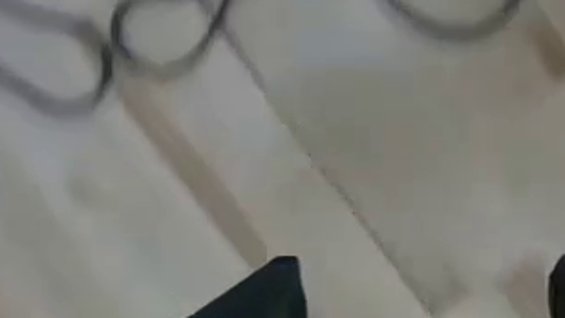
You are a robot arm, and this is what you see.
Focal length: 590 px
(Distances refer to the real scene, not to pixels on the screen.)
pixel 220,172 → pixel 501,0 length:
0.110 m.
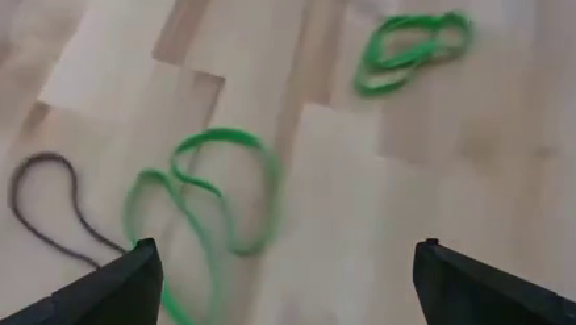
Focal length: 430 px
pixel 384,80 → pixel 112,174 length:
0.158 m.
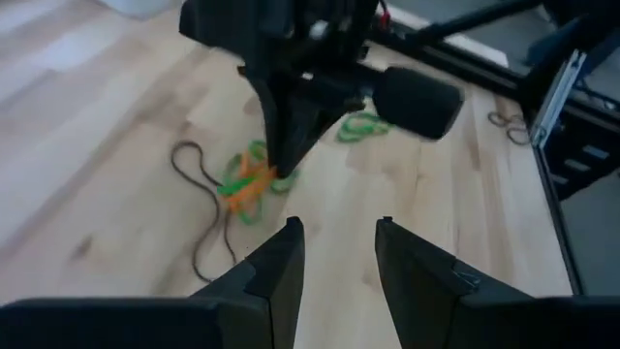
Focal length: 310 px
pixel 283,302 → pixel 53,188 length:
0.274 m.
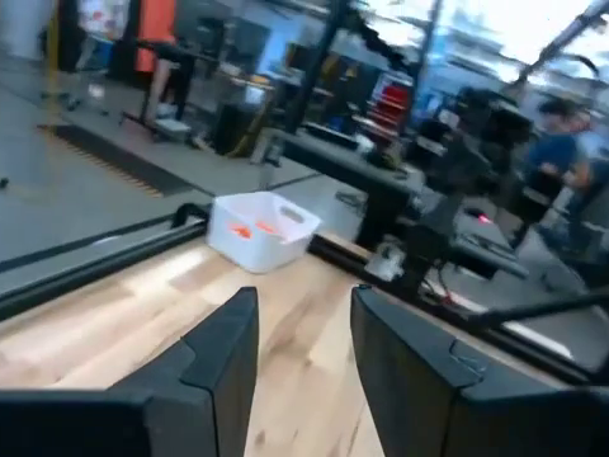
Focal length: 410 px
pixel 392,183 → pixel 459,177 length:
0.648 m.
